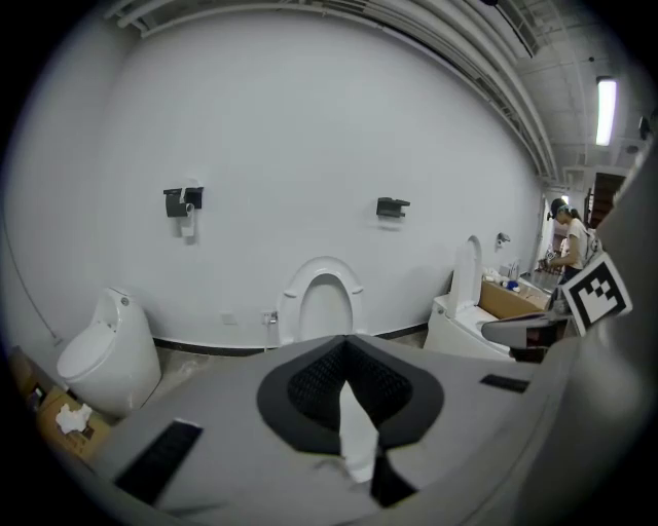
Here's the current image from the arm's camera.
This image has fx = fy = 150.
point (205, 189) depth - 58.0 cm
distance camera to point (474, 223) - 115.7 cm
point-to-point distance point (382, 343)–point (271, 253) - 78.9 cm
point (271, 253) observed depth - 77.1 cm
range point (218, 151) to point (474, 223) - 194.3 cm
